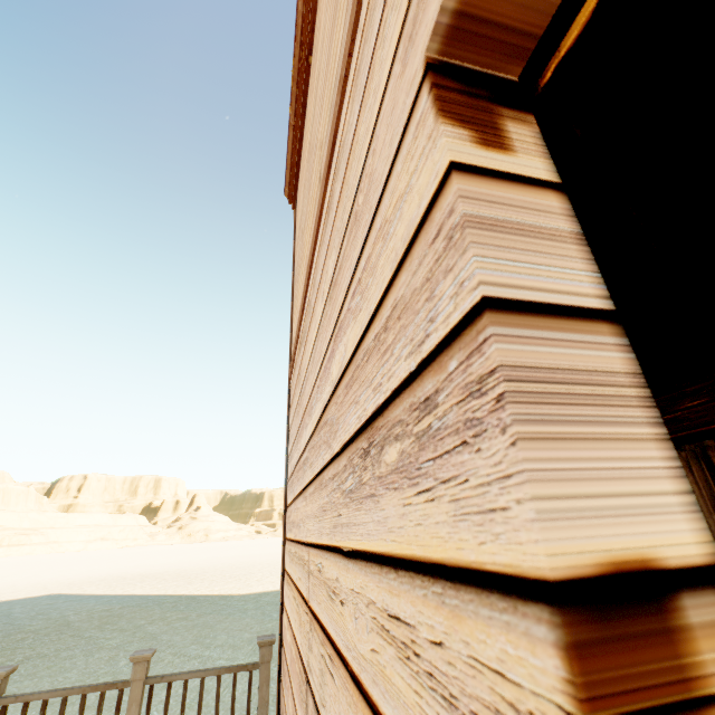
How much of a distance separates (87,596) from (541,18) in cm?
1987

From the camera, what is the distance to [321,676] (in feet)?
4.28

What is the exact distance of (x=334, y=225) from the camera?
1.63 m

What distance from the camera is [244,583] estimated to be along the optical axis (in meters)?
15.0

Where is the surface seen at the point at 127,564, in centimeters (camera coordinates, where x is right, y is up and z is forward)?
(-1979, -1786, 3081)

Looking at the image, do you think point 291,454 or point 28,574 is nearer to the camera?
point 291,454

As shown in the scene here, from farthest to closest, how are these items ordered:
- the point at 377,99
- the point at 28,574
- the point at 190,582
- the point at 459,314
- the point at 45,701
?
the point at 28,574, the point at 190,582, the point at 45,701, the point at 377,99, the point at 459,314

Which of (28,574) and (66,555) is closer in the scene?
(28,574)

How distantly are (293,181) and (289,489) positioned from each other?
14.8 feet

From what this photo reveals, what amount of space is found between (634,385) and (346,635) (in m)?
0.98

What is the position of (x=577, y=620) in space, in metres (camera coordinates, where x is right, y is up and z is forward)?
(0.18, -0.22, 0.30)

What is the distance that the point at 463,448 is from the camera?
1.49ft

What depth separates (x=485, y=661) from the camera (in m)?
0.39

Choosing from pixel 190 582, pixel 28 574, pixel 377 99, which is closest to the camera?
pixel 377 99

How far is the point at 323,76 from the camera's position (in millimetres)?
2561

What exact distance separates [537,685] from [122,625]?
12.2 metres

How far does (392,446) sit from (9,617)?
53.2 feet

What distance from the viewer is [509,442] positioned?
37 cm

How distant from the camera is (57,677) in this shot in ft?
18.3

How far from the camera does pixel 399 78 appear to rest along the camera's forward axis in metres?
0.81

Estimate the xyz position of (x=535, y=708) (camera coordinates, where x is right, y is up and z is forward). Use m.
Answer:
(0.16, -0.31, 0.31)

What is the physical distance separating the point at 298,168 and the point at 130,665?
27.7ft
